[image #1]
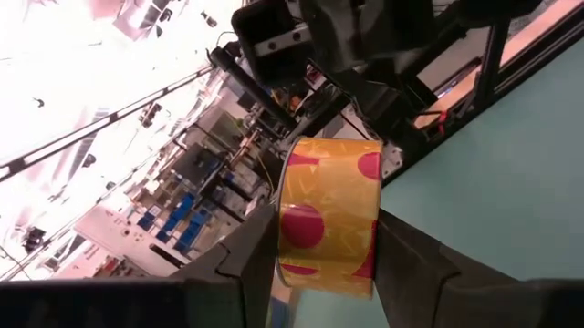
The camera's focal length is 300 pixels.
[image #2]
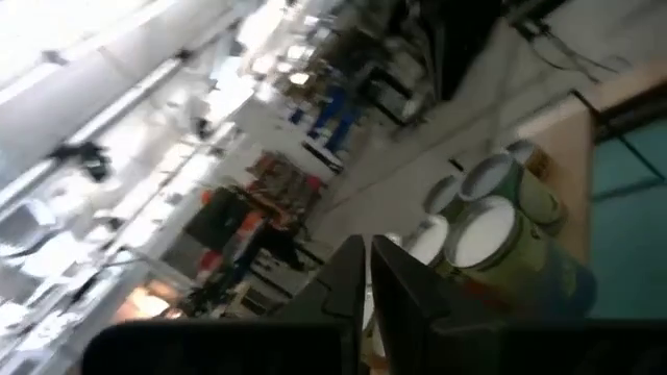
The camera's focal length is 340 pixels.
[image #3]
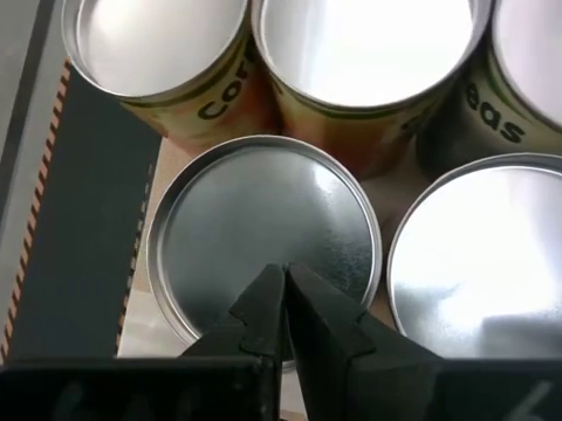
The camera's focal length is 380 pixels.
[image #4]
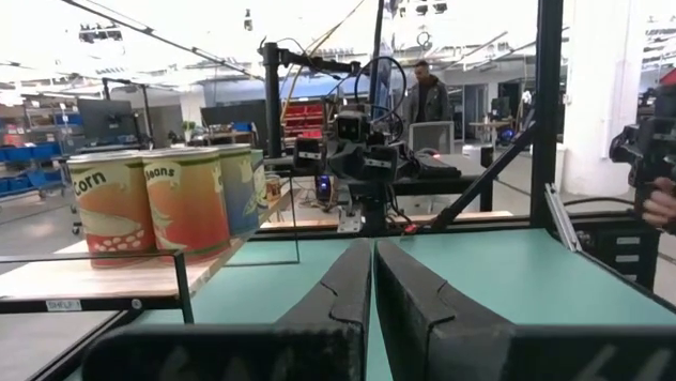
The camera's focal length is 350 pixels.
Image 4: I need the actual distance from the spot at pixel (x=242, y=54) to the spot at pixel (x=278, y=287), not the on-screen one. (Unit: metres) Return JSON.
{"answer_m": 4.72}
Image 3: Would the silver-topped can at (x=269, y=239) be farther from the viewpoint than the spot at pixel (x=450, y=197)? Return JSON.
{"answer": true}
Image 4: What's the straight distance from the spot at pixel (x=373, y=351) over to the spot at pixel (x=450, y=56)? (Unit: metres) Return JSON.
{"answer_m": 4.59}
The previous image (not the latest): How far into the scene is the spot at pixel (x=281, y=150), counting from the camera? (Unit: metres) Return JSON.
{"answer_m": 0.16}
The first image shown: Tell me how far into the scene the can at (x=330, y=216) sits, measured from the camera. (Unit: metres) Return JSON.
{"answer_m": 0.09}
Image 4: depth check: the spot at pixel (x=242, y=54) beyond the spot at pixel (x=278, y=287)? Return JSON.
{"answer": true}
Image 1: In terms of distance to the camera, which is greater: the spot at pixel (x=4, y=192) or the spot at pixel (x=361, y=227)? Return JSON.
{"answer": "spot at pixel (x=4, y=192)"}
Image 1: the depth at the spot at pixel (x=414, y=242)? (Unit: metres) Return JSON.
{"answer_m": 0.07}
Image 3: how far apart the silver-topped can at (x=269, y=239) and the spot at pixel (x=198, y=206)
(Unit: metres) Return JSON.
{"answer_m": 0.03}
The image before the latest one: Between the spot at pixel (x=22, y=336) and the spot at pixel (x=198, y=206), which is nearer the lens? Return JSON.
{"answer": "spot at pixel (x=198, y=206)"}
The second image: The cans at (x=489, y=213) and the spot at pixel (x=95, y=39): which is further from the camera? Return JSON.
{"answer": "spot at pixel (x=95, y=39)"}
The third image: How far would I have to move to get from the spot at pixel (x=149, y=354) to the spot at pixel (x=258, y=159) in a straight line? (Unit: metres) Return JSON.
{"answer_m": 0.11}
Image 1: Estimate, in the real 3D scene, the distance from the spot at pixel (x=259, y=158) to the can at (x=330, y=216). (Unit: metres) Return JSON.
{"answer_m": 4.57}
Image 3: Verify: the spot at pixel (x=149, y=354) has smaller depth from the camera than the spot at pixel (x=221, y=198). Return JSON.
{"answer": false}
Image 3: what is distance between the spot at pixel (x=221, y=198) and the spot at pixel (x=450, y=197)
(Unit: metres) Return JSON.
{"answer_m": 0.09}
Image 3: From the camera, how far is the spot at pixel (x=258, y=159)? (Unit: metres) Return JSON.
{"answer_m": 0.16}
